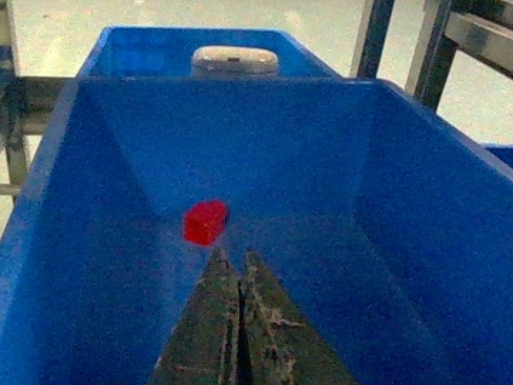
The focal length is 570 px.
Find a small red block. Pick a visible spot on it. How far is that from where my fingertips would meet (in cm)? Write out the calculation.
Where the fingertips would meet: at (229, 262), depth ≈ 10.1 cm
Small red block: at (207, 224), depth ≈ 61.7 cm
Forward = object depth - fingertip depth = 61.7 - 10.1 = 51.6 cm
Right of the fingertips ≈ 2.2 cm
Down from the fingertips ≈ 7.6 cm
Distance = √(forward² + right² + down²) = √(51.6² + 2.2² + 7.6²) = 52.2 cm
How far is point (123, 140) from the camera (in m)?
0.63
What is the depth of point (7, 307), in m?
0.27
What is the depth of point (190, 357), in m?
0.07
